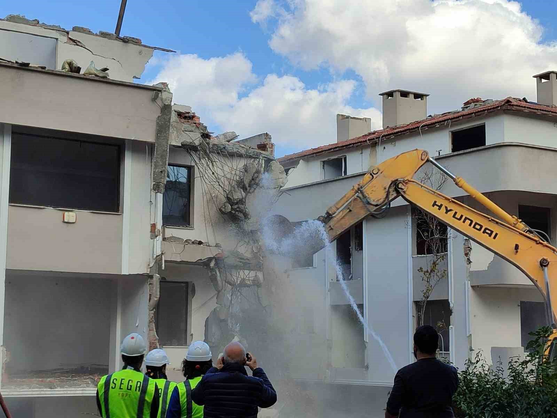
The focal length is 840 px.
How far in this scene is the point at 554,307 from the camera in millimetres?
15641

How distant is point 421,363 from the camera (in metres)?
6.35

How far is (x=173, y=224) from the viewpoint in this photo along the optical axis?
1862cm

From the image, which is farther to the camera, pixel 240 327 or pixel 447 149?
pixel 447 149

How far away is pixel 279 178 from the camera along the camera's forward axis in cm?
2016

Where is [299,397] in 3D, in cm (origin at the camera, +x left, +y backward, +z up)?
(-51, -2062, -460)

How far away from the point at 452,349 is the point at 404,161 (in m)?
9.80

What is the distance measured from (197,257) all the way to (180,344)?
2.03m

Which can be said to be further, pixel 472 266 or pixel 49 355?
pixel 472 266

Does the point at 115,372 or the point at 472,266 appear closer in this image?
the point at 115,372

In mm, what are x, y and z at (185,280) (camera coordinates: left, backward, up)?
(2089, -18938, -1604)

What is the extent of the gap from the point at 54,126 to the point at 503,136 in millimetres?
13386

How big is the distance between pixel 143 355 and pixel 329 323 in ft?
73.1

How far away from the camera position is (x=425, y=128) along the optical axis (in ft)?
87.6

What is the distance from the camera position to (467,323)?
24.4m

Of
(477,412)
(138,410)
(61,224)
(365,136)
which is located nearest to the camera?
(138,410)

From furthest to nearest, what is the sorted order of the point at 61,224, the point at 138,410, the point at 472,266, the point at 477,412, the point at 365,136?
the point at 365,136, the point at 472,266, the point at 61,224, the point at 477,412, the point at 138,410

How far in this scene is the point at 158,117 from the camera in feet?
57.6

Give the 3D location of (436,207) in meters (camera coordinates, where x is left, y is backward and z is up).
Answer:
(-3.16, -16.88, 0.02)

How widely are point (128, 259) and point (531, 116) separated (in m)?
13.5

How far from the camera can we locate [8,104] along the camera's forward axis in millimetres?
16125

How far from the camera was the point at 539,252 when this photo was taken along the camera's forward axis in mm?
16156

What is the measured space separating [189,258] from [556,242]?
1230cm
